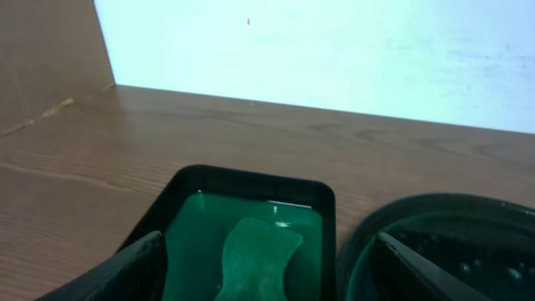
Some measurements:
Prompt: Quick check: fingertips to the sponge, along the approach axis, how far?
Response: 12.0 centimeters.

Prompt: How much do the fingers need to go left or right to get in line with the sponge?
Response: Left: 0.8 centimeters.

